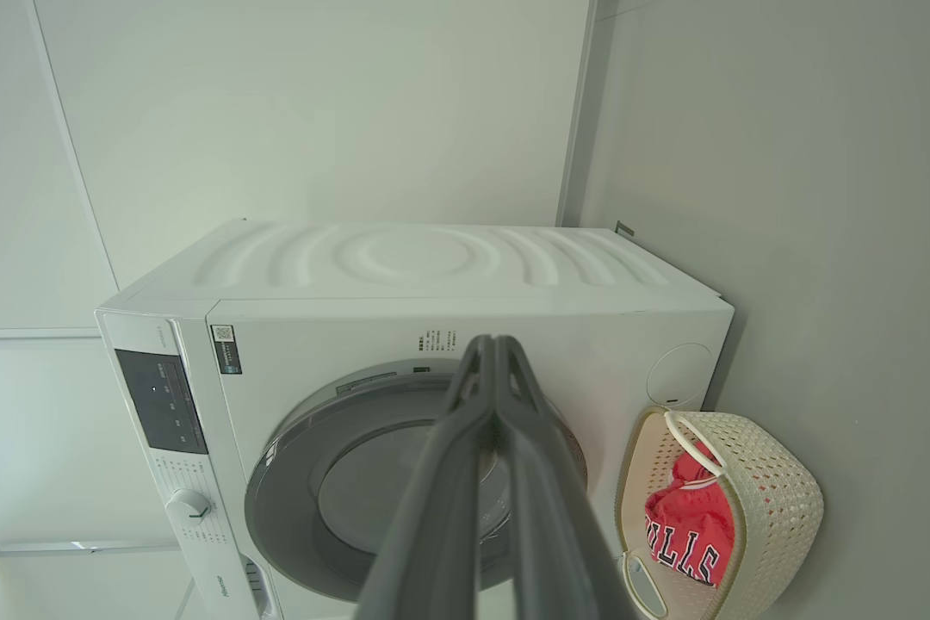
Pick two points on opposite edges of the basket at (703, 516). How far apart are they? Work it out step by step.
Physical size ≈ 25.5 cm
Edges: (618, 509), (817, 527)
Size in the image = √((817 − 618)² + (527 − 509)²) = 200 px
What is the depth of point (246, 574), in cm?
68.6
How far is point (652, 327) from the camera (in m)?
0.548
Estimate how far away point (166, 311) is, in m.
0.511
